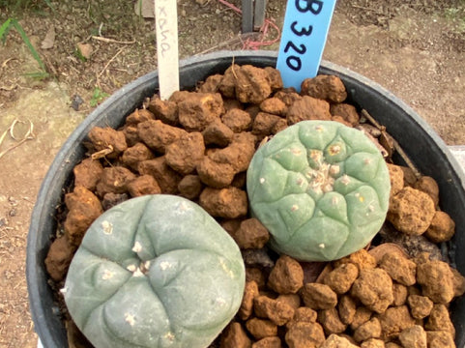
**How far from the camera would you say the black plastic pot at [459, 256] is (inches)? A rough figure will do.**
About 12 inches

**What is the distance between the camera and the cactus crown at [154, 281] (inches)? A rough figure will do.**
About 10 inches

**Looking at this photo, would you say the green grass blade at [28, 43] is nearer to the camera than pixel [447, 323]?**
No

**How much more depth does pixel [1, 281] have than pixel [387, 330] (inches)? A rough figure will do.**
About 6 inches

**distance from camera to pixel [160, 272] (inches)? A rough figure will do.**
About 10 inches

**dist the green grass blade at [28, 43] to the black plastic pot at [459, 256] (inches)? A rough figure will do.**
About 10 inches

